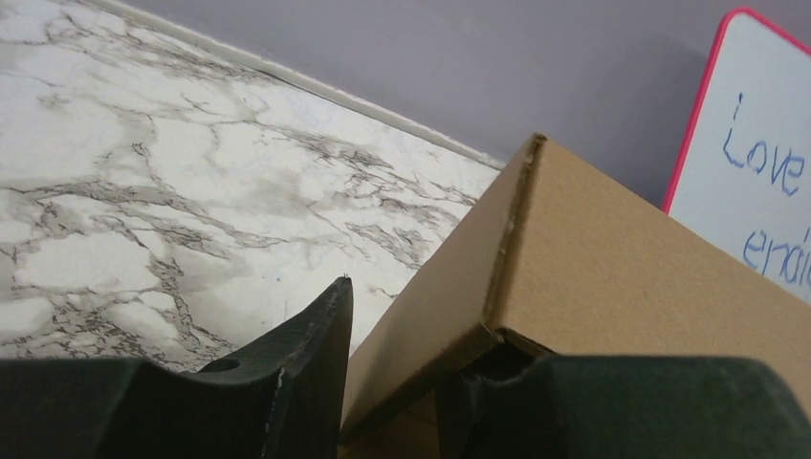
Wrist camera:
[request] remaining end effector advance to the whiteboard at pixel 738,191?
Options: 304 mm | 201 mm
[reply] 201 mm
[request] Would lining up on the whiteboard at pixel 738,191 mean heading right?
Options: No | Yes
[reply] Yes
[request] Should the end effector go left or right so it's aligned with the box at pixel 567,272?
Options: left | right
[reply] right
